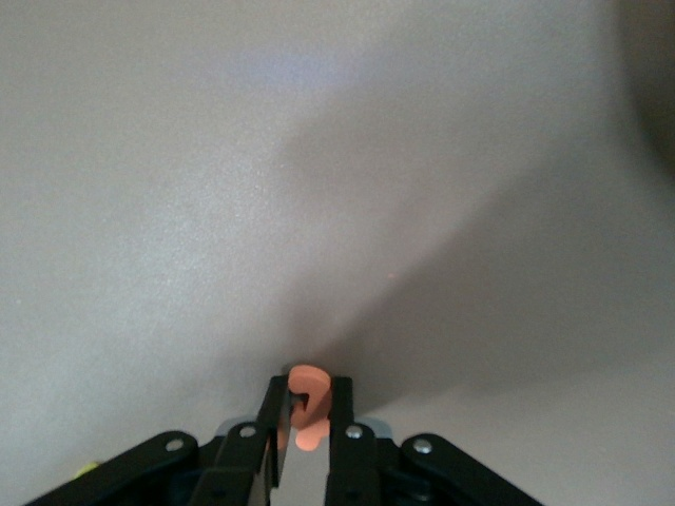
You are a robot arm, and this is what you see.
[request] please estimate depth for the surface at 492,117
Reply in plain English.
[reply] Somewhere near 0.136 m.
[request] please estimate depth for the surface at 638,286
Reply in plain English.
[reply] Somewhere near 0.143 m.
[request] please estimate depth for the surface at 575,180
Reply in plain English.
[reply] Somewhere near 0.138 m.
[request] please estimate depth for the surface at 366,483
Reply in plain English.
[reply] Somewhere near 0.090 m.
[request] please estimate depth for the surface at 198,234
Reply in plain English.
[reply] Somewhere near 0.153 m.
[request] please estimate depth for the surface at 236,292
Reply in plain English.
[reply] Somewhere near 0.156 m.
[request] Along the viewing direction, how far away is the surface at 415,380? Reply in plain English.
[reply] Roughly 0.157 m from the viewpoint.
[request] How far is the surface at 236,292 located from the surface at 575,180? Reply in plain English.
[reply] About 0.127 m apart.
